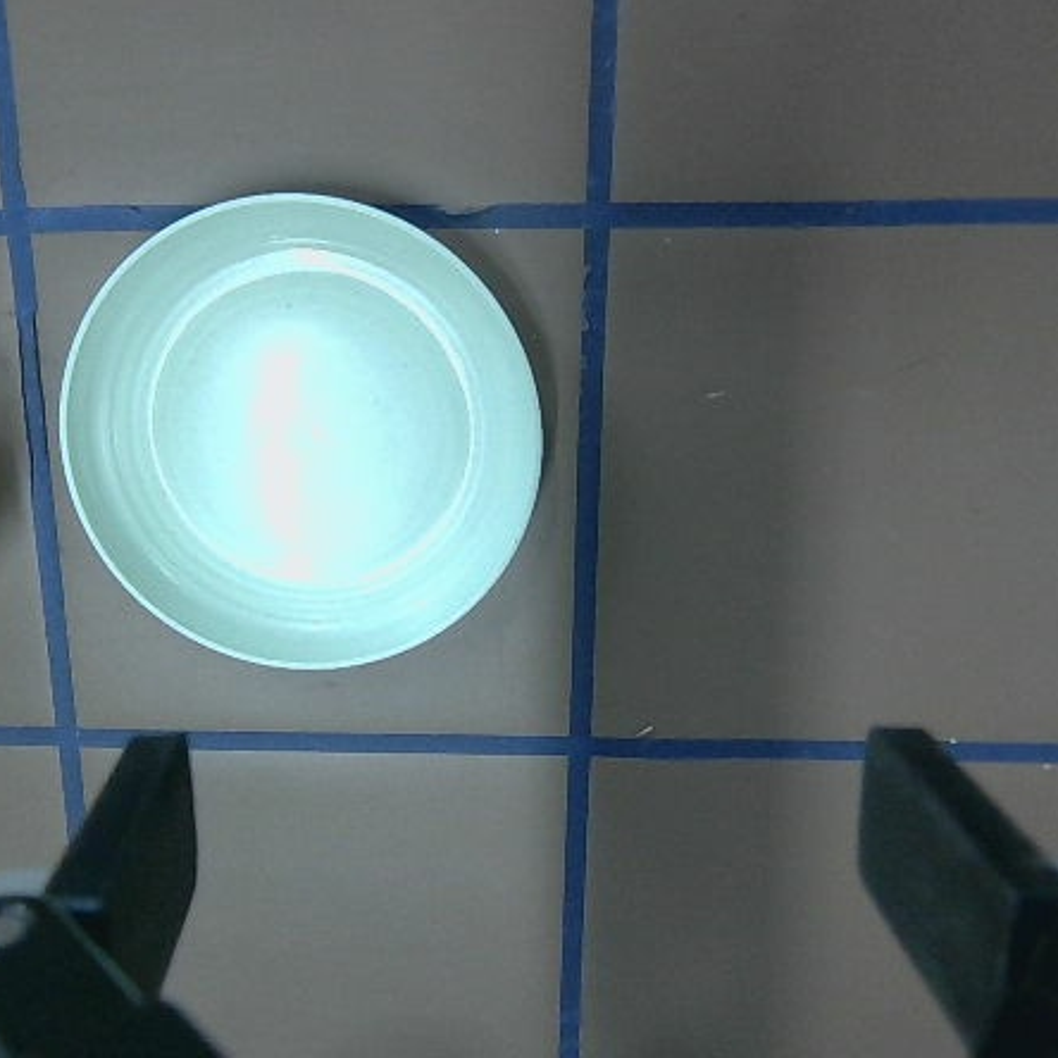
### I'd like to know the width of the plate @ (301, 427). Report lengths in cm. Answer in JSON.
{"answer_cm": 19.6}

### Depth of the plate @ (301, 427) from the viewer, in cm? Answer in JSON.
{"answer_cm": 47.0}

